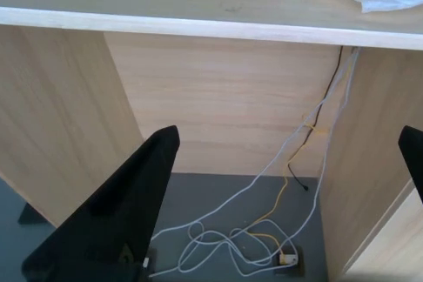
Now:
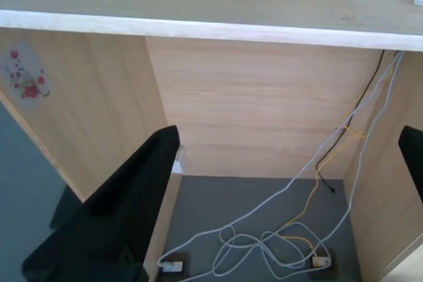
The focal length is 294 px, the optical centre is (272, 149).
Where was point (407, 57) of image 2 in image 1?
[362, 54]
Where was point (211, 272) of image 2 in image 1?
[176, 269]
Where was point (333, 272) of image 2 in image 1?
[300, 270]
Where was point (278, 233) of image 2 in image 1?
[246, 230]
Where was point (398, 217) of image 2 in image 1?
[354, 214]
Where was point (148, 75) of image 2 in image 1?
[107, 71]
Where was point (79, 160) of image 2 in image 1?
[14, 154]
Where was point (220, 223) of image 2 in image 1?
[190, 219]
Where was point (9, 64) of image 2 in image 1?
out of view
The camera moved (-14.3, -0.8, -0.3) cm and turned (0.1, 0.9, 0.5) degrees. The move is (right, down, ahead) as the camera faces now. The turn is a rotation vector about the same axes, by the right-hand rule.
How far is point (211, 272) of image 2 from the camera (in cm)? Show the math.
Match in image 1: (176, 269)
Lens distortion: small
With the camera's turn undone = (176, 269) rotated by (-0.1, -0.9, -0.5) degrees = (172, 271)
Disparity in x = 172 - 211 = -39 px
Pixels from centre = 172 - 272 = -100 px
Depth = (focal length * move right - pixels from centre * move ahead) / disparity = (294 * (-14.3) - (-100) * (-0.3)) / (-39) = (-4204.2 - 30) / (-39) = -4234.2 / (-39) = 108.6 cm
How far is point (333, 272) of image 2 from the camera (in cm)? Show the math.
Match in image 1: (300, 270)
Lens distortion: small
With the camera's turn undone = (300, 270) rotated by (-0.1, -0.9, -0.5) degrees = (296, 270)
Disparity in x = 296 - 333 = -37 px
Pixels from centre = 296 - 272 = 24 px
Depth = (focal length * move right - pixels from centre * move ahead) / disparity = (294 * (-14.3) - 24 * (-0.3)) / (-37) = (-4204.2 - (-7.2)) / (-37) = -4197 / (-37) = 113.4 cm
